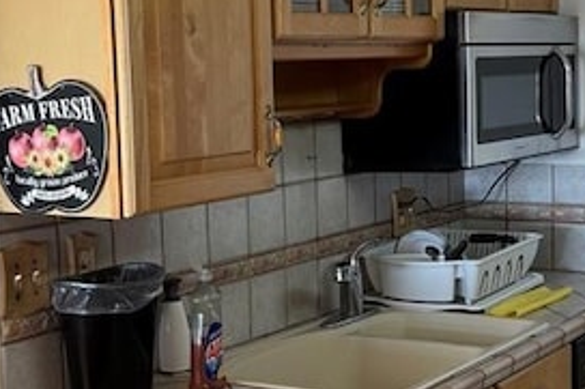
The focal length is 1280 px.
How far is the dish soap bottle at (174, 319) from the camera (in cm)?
263.3
